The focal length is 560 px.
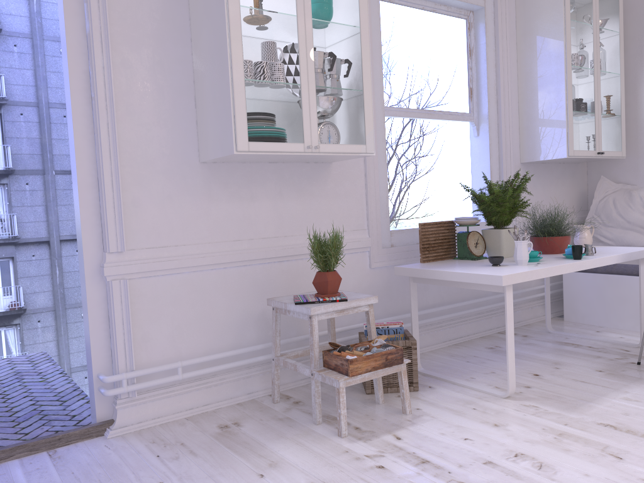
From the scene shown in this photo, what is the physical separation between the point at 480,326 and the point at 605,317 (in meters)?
0.92

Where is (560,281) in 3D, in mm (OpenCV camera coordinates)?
(1943, 325, 4540)

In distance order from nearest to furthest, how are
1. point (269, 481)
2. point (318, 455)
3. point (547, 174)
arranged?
point (269, 481), point (318, 455), point (547, 174)

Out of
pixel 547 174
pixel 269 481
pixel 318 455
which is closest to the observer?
pixel 269 481

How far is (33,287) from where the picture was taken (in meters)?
5.37

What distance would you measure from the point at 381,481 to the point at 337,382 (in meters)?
0.49

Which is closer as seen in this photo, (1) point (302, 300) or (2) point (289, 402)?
(1) point (302, 300)

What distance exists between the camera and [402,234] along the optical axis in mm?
3644

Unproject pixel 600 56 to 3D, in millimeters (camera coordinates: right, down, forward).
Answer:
(2087, -1384, 4183)

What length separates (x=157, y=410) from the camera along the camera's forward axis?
267 centimetres

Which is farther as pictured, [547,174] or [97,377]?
[547,174]

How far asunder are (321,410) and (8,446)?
133 centimetres

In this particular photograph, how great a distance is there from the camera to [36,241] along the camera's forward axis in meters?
5.38

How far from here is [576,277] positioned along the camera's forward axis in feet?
13.8

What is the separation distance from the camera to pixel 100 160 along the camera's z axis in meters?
2.51

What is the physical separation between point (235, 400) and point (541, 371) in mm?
1691

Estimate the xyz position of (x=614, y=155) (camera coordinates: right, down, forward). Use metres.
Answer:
(2.26, -0.67, 4.32)

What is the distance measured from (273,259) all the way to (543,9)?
276 centimetres

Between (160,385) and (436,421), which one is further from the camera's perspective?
(160,385)

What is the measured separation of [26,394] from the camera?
3.19m

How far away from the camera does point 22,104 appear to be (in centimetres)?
529

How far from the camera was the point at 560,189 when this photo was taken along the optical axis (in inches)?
181

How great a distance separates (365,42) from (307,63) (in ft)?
1.30
